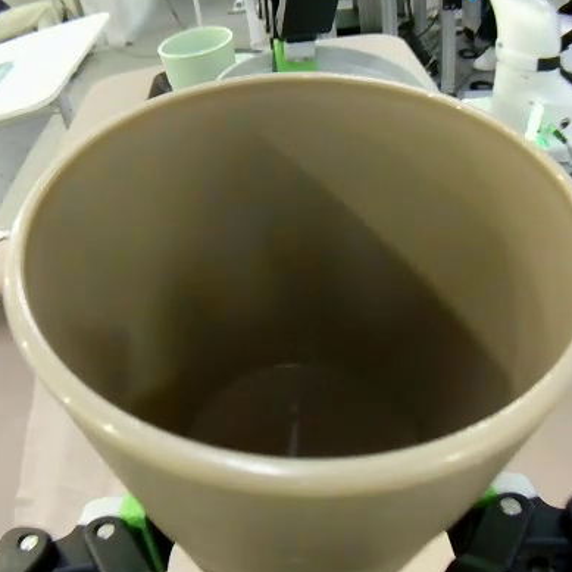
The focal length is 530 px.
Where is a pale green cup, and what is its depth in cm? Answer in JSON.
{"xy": [200, 59], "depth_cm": 55.8}
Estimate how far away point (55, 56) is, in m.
1.22
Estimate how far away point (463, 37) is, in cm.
284.3
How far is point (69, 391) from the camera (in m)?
0.06
